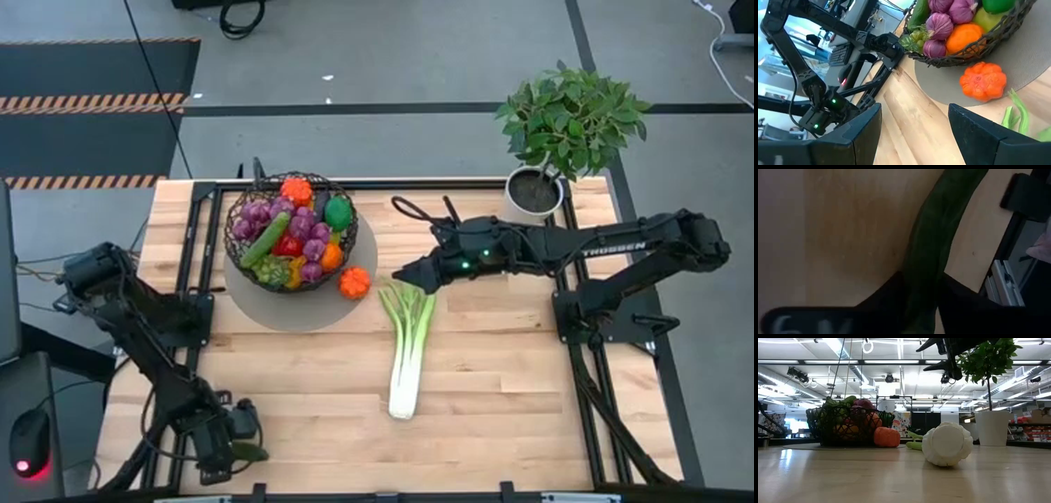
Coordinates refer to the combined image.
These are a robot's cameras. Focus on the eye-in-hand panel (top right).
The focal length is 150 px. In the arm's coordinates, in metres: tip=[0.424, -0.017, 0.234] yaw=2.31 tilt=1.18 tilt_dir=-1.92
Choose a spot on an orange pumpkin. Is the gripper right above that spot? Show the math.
Orange pumpkin: pixel (983, 81)
Going straight down, the gripper lands at: (1018, 149)
Offset right in the picture ~ 0.001 m
Offset up in the picture ~ 0.108 m
Picture right, in the arm's axes = (cos(yaw), sin(yaw)) = (cos(2.31), sin(2.31)) = (-0.674, 0.739)
Picture up, in the arm's axes = (-sin(yaw), cos(yaw)) = (-0.739, -0.674)
Move = offset right * picture right + offset up * picture up = 0.001 * (-0.674, 0.739) + 0.108 * (-0.739, -0.674) = (-0.080, -0.072) m
Target = tip + move = (0.424, -0.017) + (-0.080, -0.072) = (0.344, -0.089) m
Distance to move = sqrt((-0.080)**2 + (-0.072)**2) = 0.108 m
Lined up (within 0.02 m)? 0.108 >= 0.02, so no
